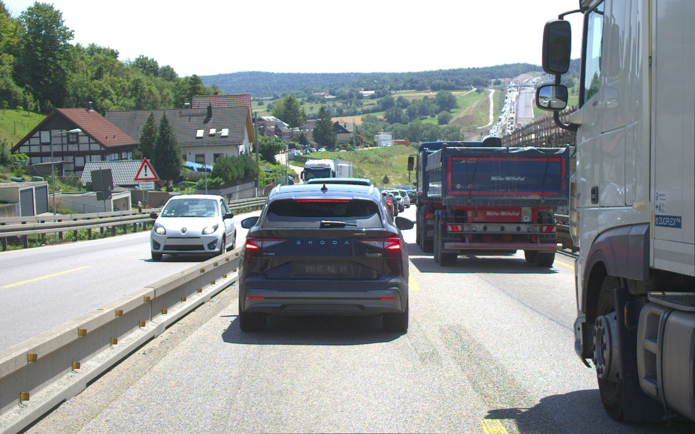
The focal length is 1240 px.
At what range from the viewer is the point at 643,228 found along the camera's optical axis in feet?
24.2

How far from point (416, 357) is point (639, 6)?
187 inches

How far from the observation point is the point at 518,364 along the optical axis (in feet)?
36.5

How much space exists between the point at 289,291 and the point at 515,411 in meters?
4.07

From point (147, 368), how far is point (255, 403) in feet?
6.65

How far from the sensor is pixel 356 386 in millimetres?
9733

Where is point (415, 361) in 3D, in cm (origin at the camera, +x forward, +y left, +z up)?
(1127, -64, -134)

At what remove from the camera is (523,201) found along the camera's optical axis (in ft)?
79.9

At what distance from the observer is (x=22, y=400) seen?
25.8ft

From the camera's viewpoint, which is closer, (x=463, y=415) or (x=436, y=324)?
(x=463, y=415)

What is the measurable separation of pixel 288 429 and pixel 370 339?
5.04 m

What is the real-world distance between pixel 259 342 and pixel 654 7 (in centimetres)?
641

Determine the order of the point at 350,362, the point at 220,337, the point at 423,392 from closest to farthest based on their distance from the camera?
1. the point at 423,392
2. the point at 350,362
3. the point at 220,337

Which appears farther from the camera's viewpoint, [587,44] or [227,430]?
[587,44]

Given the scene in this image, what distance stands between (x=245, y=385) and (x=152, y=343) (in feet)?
8.31

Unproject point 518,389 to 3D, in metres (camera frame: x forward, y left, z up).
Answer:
(9.67, -1.35, -1.37)

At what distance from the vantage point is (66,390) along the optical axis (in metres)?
8.82

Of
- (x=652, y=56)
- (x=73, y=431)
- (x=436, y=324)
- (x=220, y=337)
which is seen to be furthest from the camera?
(x=436, y=324)

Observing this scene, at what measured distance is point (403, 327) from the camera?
12771mm

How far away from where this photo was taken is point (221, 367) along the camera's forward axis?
1076 cm

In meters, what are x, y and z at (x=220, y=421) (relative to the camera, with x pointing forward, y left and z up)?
(8.19, 0.82, -1.37)

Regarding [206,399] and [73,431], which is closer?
[73,431]

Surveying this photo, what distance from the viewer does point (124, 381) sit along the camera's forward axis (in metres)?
10.1
